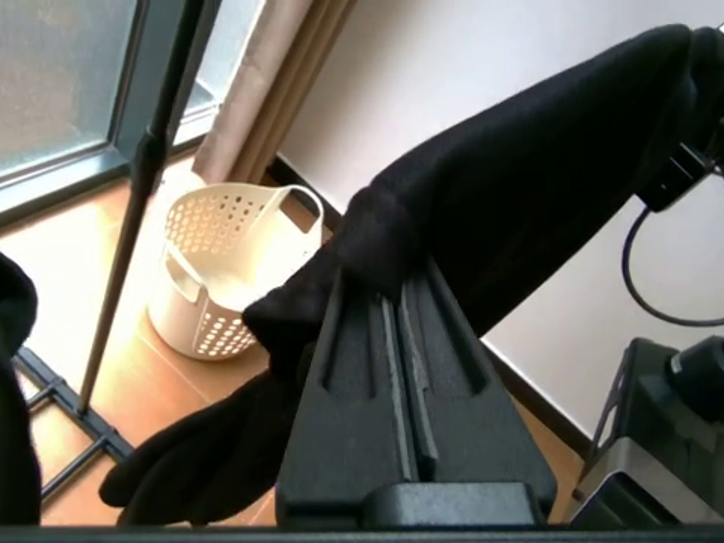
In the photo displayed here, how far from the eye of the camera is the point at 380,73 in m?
1.423

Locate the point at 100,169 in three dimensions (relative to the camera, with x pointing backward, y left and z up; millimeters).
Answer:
(-1370, 746, 290)

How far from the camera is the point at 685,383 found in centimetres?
59.2

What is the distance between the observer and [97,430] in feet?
3.417

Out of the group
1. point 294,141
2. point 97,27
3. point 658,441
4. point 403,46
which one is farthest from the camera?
point 294,141

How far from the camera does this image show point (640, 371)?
0.615m

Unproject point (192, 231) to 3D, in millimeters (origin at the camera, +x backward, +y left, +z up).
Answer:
(-1293, 452, 106)

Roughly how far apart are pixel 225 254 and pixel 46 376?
1.784 ft

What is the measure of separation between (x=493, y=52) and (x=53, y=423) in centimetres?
136.3

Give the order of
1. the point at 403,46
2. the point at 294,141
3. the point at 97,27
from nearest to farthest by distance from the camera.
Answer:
the point at 97,27
the point at 403,46
the point at 294,141

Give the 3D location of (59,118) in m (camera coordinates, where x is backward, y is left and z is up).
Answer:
(-1.203, 0.761, 0.386)

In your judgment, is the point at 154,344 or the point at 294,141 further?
the point at 294,141

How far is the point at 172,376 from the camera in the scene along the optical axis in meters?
1.216

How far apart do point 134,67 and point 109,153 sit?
299 millimetres

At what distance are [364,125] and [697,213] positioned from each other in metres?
0.931

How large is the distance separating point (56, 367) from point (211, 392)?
0.359m

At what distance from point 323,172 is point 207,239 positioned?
1.690ft

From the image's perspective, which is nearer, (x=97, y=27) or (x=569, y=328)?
(x=97, y=27)

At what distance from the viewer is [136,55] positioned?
47.10 inches

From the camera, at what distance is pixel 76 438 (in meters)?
1.028

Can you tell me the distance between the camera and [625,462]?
19.73 inches

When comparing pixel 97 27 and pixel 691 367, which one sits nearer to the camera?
pixel 691 367

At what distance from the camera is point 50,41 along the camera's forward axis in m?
1.021
